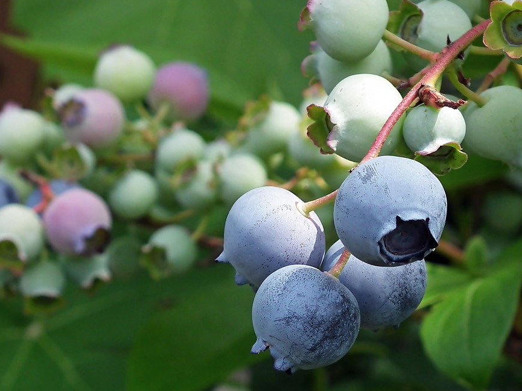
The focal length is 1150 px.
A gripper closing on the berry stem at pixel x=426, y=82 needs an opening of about 0.2 cm.
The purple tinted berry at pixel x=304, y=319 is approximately 1.3 cm in width.
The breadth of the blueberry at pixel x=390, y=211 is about 1.3 cm.
